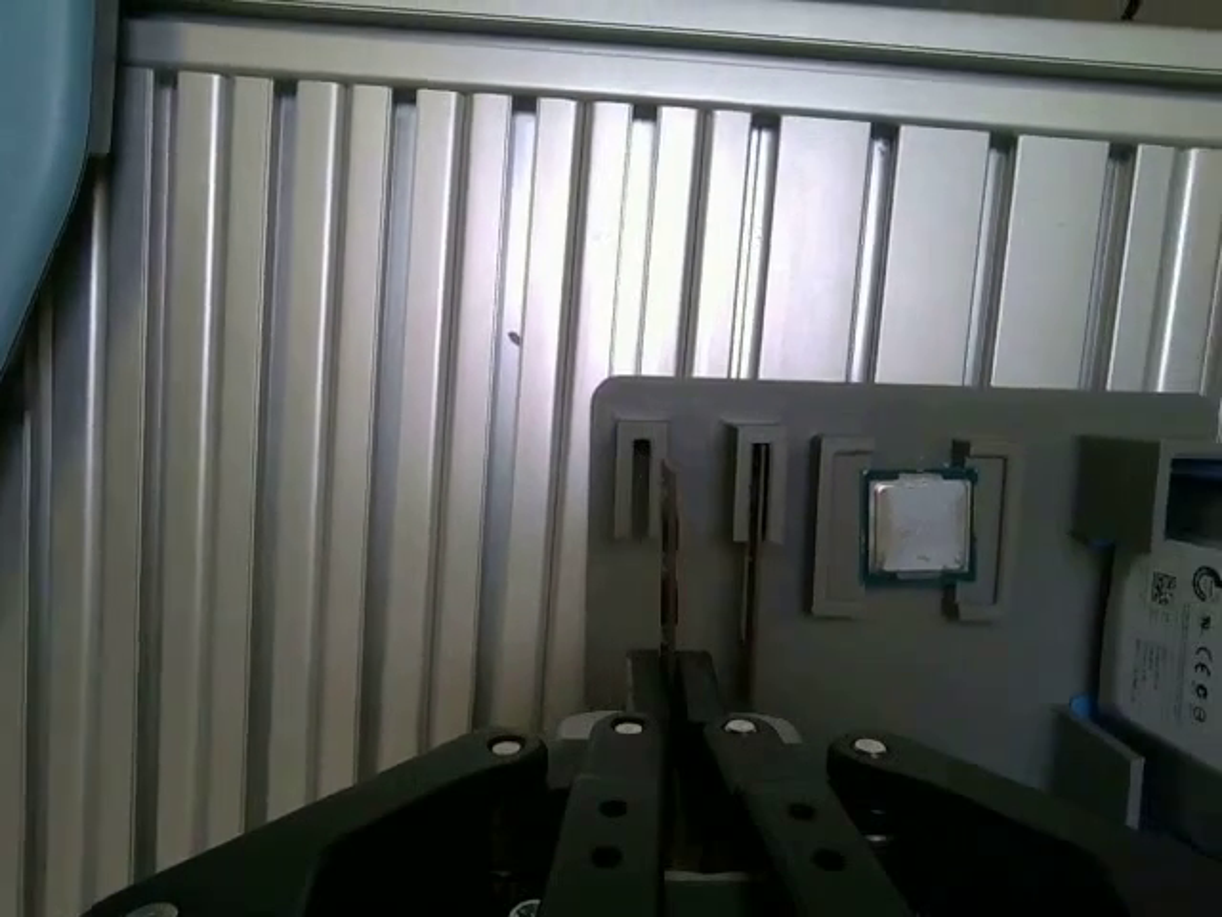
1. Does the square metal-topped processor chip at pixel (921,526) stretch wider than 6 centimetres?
no
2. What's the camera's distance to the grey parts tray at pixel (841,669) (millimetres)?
255 millimetres
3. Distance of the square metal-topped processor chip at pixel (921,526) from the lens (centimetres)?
23.8 centimetres
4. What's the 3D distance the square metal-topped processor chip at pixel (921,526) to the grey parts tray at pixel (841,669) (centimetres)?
5.6 centimetres
